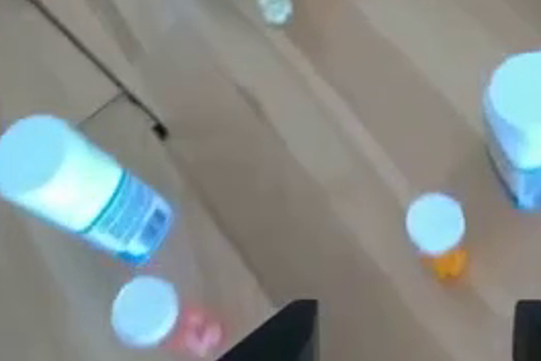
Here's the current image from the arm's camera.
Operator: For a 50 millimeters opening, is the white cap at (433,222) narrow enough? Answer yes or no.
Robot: yes
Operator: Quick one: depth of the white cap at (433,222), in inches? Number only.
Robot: 12.1
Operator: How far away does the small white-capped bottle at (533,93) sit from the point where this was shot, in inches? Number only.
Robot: 11.6
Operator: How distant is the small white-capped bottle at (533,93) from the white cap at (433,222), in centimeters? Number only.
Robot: 7.3
